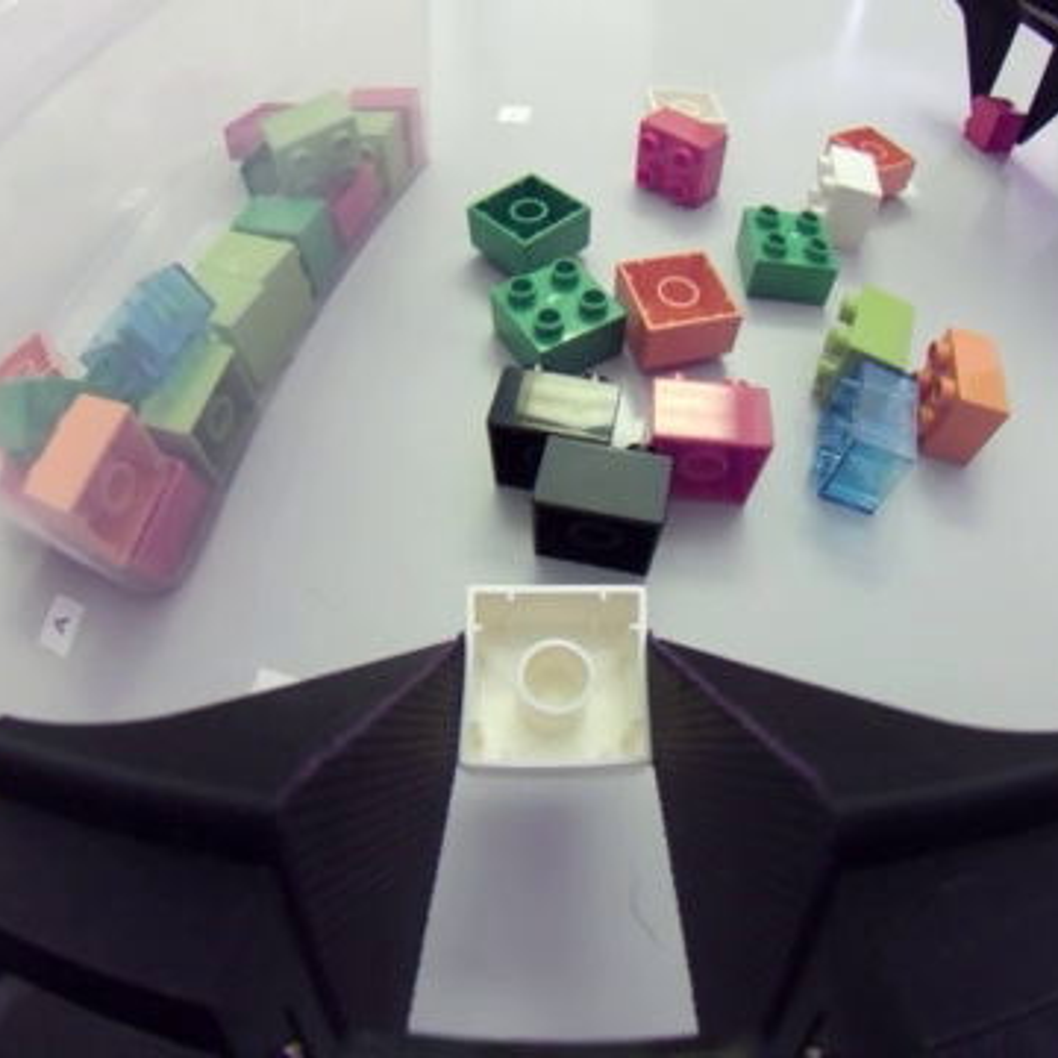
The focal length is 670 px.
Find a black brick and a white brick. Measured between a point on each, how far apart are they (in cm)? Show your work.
Black brick: pixel (603, 501), depth ≈ 15.3 cm
White brick: pixel (556, 674), depth ≈ 11.4 cm
Offset across the image ≈ 3.1 cm
Depth offset = 15.3 - 11.4 = 3.9 cm
Straight-line distance = √(offset across the image² + depth offset²) = √(3.1² + 3.9²) = 5.0 cm
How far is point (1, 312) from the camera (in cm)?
8.6
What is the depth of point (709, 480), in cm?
17.8
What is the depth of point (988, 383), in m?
0.173
